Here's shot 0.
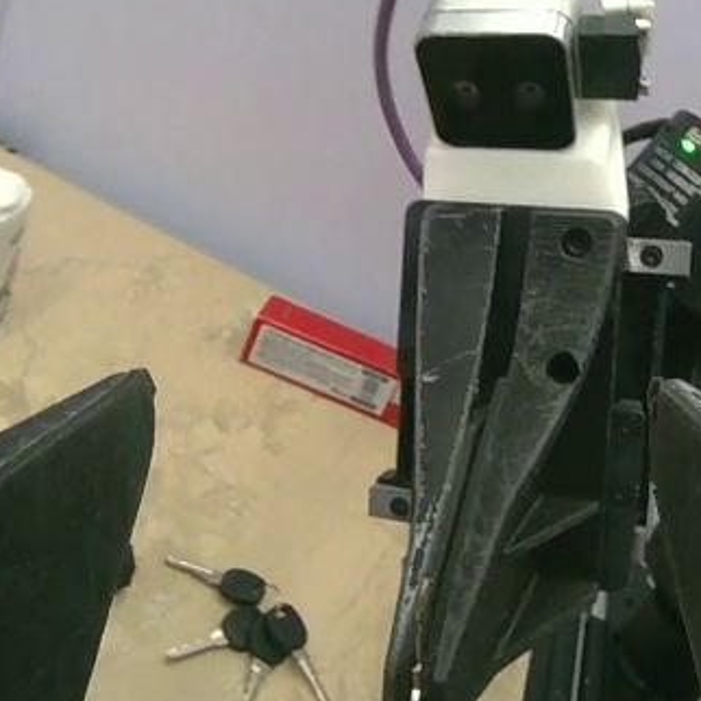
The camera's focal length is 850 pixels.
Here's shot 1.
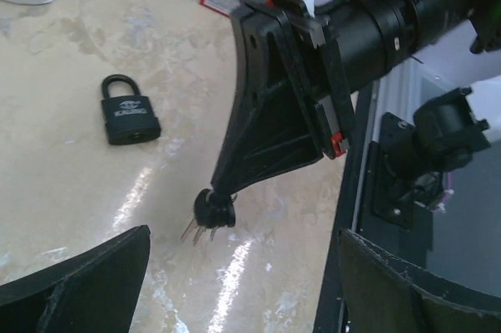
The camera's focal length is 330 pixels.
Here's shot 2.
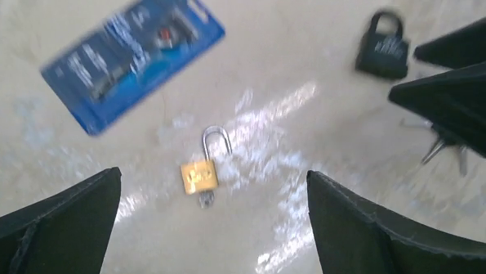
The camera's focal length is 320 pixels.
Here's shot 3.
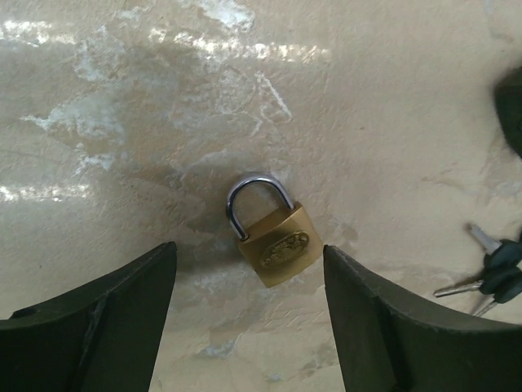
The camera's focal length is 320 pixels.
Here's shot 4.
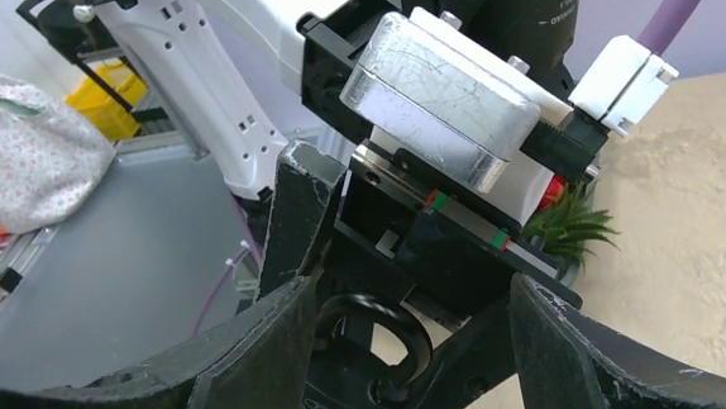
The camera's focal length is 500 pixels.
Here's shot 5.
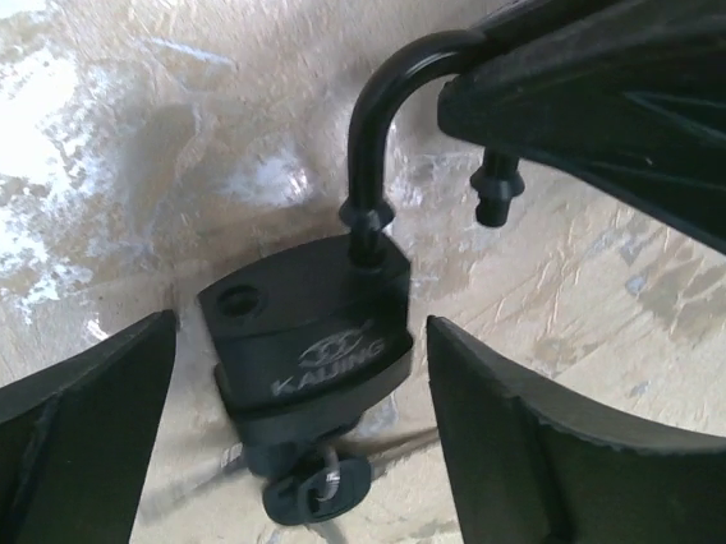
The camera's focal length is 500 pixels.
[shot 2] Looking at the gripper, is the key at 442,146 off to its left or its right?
Right, as far as I can tell.
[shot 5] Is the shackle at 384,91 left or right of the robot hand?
Looks like right.
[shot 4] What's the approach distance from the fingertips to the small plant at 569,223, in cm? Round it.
Estimated 20 centimetres.
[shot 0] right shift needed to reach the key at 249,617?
No
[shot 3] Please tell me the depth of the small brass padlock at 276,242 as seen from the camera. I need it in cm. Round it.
Close to 15 centimetres.
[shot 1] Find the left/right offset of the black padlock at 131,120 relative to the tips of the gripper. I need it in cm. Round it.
It comes to 13 centimetres left.
